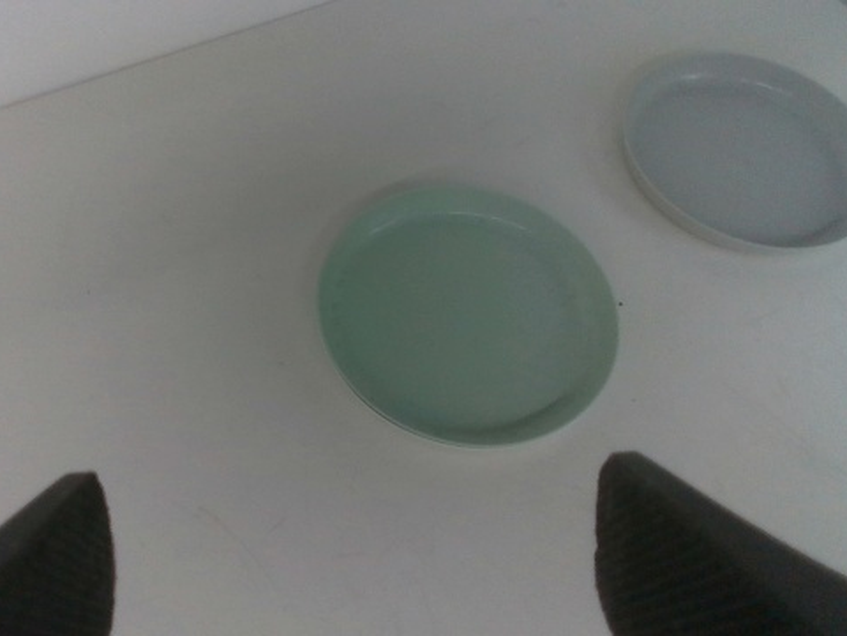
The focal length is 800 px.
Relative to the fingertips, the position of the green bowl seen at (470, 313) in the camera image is higher.
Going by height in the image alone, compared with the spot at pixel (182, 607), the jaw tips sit higher.
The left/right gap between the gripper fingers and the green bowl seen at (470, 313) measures 0.086m right.
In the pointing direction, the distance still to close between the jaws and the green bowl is 0.385m.
